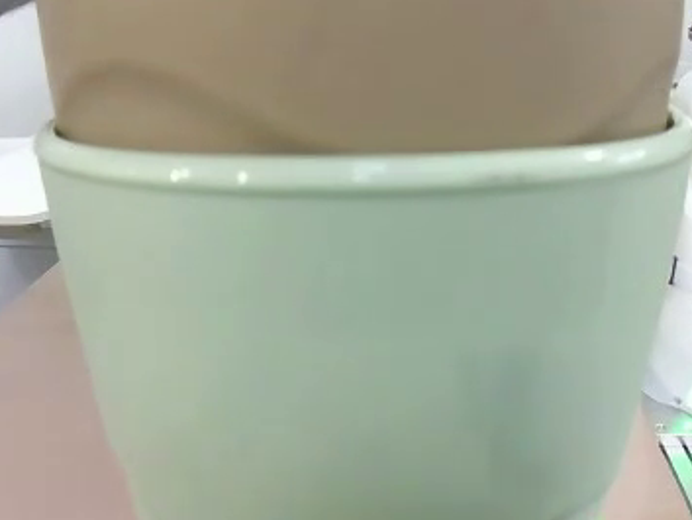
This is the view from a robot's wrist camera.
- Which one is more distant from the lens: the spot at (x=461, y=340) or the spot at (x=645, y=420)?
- The spot at (x=645, y=420).
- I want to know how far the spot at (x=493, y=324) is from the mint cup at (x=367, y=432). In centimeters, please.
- 1.5 cm.
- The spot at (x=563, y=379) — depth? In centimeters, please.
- 6.7 cm.
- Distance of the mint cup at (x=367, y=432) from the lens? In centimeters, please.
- 6.4 cm.
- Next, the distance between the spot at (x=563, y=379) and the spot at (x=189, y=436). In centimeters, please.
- 3.8 cm.
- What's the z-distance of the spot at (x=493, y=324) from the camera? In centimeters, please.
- 6.0 cm.
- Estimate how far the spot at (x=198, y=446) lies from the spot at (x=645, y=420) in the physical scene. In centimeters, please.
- 53.4 cm.
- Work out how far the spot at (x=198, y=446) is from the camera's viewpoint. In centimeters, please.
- 6.9 cm.
